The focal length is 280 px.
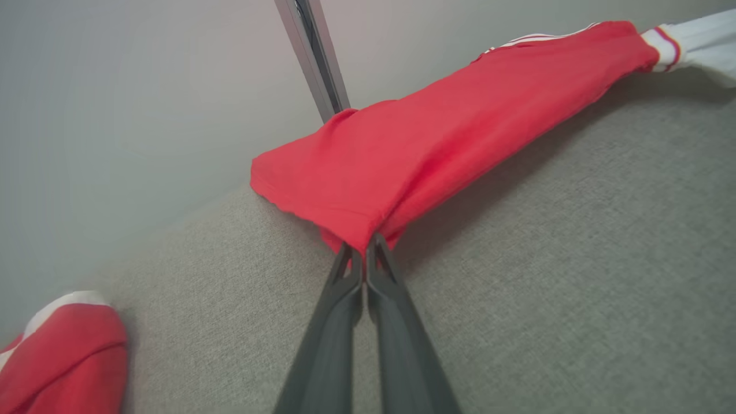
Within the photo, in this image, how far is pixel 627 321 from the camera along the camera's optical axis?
0.127 meters

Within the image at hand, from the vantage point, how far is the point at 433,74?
0.645 metres

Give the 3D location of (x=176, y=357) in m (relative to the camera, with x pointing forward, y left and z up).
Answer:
(0.177, 0.126, -0.098)

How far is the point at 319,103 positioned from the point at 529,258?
0.517 meters

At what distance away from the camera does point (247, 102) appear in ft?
1.680

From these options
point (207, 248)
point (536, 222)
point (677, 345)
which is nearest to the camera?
point (677, 345)

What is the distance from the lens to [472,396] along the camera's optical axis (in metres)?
0.123

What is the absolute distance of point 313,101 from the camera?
1.855 feet

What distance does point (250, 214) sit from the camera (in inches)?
10.55

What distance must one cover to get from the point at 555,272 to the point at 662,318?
0.049 m

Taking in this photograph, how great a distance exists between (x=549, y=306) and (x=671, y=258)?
0.071 metres

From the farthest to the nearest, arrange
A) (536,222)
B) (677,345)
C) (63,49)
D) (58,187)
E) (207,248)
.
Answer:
(58,187) > (63,49) > (207,248) > (536,222) > (677,345)

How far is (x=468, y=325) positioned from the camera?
14.4cm

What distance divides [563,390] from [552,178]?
13.3 cm

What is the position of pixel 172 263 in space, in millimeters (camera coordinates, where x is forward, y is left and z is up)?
(250, 176, -51)

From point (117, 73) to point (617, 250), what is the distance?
612mm

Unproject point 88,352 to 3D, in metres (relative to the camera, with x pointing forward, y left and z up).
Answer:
(0.162, 0.173, -0.090)

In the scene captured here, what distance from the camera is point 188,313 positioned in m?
0.200

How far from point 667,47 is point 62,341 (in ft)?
1.536

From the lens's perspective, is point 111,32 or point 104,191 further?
point 104,191

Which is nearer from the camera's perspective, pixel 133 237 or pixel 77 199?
pixel 77 199

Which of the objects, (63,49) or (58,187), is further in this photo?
(58,187)

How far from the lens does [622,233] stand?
15.5cm
